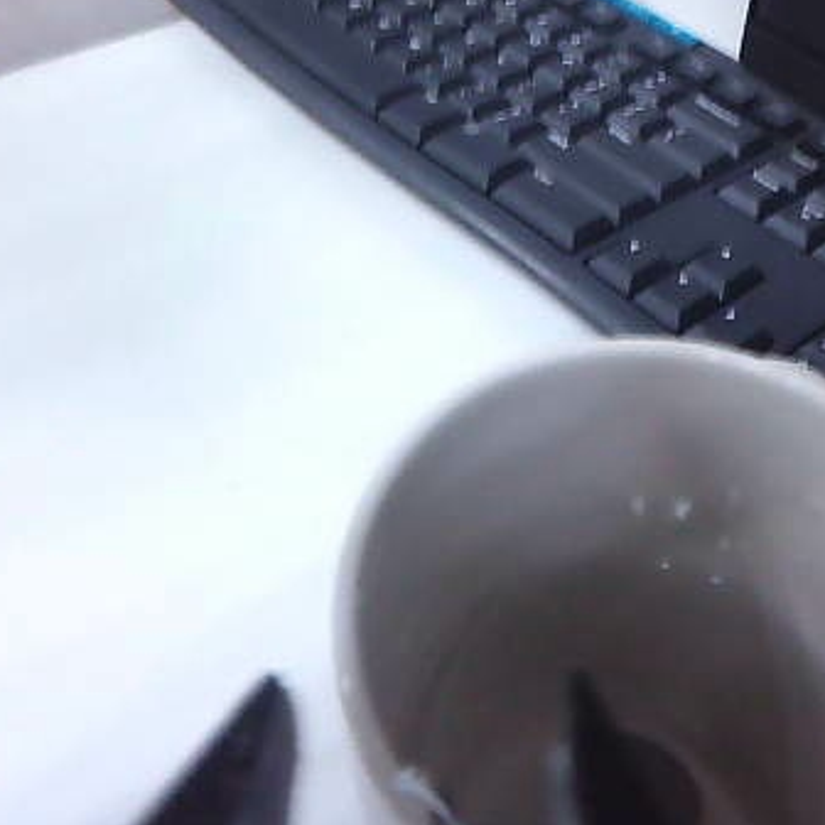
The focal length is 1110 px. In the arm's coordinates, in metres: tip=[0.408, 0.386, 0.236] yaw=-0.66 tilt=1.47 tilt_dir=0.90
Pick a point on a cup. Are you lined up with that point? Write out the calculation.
Cup: at (683, 524)
Spot straight below the gripper: below the image
Gap right in the image ≈ 0.036 m
Gap up in the image ≈ 0.065 m
Image right, in the arm's axes = (cos(yaw), sin(yaw)) = (cos(-0.66), sin(-0.66)) = (0.790, -0.613)
Image up, in the arm's axes = (-sin(yaw), cos(yaw)) = (0.613, 0.790)
Move = gap right * image right + gap up * image up = 0.036 * (0.790, -0.613) + 0.065 * (0.613, 0.790) = (0.068, 0.029) m
New position = tip + move = (0.408, 0.386) + (0.068, 0.029) = (0.476, 0.415) m
Length of the move = sqrt(0.068^2 + 0.029^2) = 0.074 m
Lined up (within 0.02 m)? 0.074 >= 0.02, so no
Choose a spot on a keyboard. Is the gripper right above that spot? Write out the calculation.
Keyboard: at (691, 205)
Spot straight below the gripper: below the image
Gap right in the image ≈ 0.062 m
Gap up in the image ≈ 0.233 m
Image right, in the arm's axes = (cos(yaw), sin(yaw)) = (cos(-0.66), sin(-0.66)) = (0.790, -0.613)
Image up, in the arm's axes = (-sin(yaw), cos(yaw)) = (0.613, 0.790)
Move = gap right * image right + gap up * image up = 0.062 * (0.790, -0.613) + 0.233 * (0.613, 0.790) = (0.192, 0.146) m
New position = tip + move = (0.408, 0.386) + (0.192, 0.146) = (0.600, 0.532) m
Length of the move = sqrt(0.192^2 + 0.146^2) = 0.241 m
Lined up (within 0.02 m)? 0.241 >= 0.02, so no
